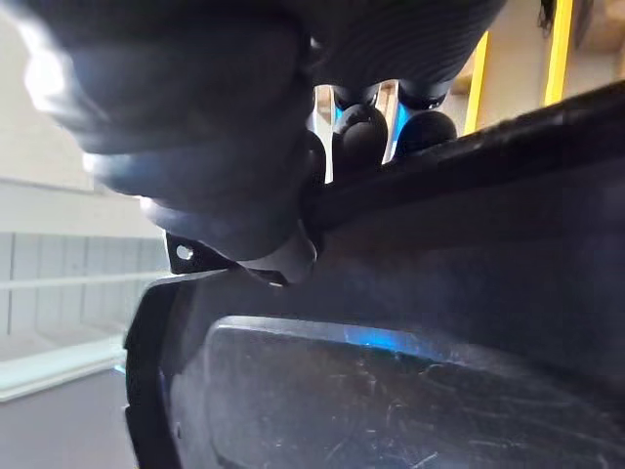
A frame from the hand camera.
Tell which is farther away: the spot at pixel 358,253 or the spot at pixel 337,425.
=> the spot at pixel 337,425
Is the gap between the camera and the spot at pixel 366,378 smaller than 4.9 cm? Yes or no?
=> no
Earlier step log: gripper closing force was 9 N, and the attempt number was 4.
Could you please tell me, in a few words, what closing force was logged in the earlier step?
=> 9 N
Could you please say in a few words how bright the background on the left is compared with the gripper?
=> Much brighter than the gripper
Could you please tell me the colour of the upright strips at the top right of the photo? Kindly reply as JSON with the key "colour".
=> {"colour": "yellow"}
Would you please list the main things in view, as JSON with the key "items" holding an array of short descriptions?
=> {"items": ["gripper with ridged fingers", "large scuffed object with a recessed panel", "upright strips in the background", "pale wall"]}
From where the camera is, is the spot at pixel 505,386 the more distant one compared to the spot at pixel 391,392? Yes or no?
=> no
